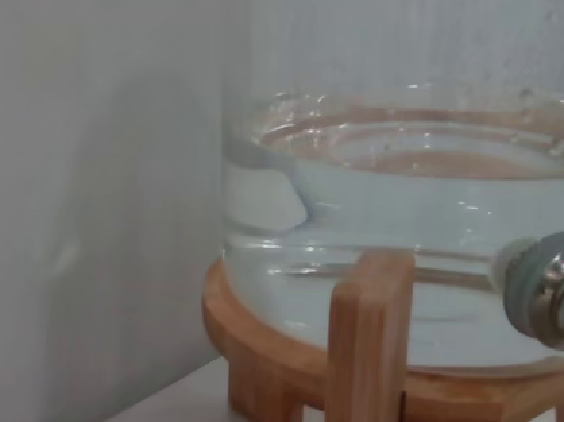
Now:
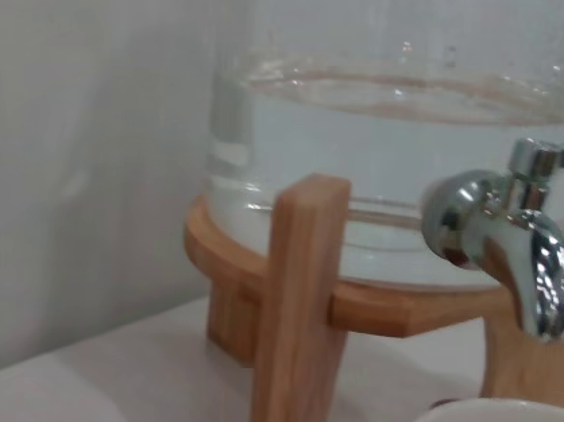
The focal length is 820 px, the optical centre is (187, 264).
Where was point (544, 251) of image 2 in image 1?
out of view
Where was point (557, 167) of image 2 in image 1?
out of view
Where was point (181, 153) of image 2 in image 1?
[179, 203]
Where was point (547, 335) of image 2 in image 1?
out of view
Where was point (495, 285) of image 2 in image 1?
out of view
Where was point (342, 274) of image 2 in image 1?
[409, 364]
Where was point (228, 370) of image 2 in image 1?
out of view
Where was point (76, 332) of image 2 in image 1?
[82, 418]
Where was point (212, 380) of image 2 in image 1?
out of view
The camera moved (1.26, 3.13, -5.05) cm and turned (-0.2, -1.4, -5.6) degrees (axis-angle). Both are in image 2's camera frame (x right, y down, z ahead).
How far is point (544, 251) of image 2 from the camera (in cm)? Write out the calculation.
Same point in image 1: out of view, so can't triangulate
Depth ≈ 24.3 cm
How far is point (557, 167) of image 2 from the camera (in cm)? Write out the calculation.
Same point in image 1: out of view, so can't triangulate
Depth ≈ 25.2 cm
